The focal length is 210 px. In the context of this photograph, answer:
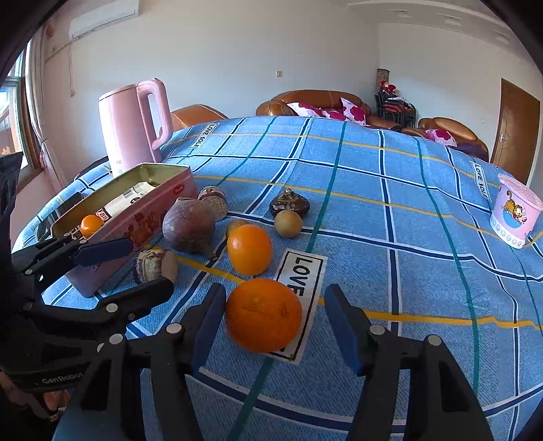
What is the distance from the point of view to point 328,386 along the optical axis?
9.3 cm

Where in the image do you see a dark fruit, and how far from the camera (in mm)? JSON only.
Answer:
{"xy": [288, 203], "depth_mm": 208}

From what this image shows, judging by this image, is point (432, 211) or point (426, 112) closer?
point (432, 211)

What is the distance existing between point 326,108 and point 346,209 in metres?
2.811

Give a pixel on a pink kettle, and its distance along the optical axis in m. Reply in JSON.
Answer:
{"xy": [132, 129], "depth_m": 0.331}

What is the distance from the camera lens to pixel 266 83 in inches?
84.78

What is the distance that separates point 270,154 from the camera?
0.348 meters

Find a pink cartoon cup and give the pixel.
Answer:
(513, 215)

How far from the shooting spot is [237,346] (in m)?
0.117

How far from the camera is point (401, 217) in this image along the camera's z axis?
20.9 cm

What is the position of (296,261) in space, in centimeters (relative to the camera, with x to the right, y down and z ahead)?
(1.9, 2.3, 17.1)

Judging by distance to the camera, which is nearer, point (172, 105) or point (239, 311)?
point (239, 311)

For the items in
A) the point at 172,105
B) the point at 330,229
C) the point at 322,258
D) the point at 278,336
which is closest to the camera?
the point at 278,336

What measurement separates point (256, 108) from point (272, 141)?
7.811 ft

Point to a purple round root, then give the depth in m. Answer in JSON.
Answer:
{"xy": [188, 229], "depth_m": 0.160}

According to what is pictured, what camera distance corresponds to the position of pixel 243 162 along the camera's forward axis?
0.344 meters

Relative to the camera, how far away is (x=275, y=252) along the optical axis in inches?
7.10

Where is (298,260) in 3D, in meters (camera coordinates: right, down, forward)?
(0.020, 0.022, 0.172)

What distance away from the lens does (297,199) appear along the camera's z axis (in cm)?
21.1

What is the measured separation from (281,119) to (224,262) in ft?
1.185

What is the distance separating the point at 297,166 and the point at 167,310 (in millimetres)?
268

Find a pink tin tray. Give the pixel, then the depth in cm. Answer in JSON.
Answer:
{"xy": [142, 221], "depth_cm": 18.9}
